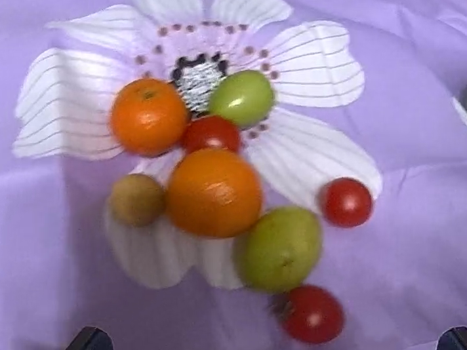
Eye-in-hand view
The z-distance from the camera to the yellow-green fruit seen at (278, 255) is 17.7 cm.
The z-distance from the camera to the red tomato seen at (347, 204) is 21.9 cm.
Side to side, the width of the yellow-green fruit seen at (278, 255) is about 4.6 cm.
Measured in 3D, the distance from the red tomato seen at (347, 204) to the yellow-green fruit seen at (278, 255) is 6.1 cm.
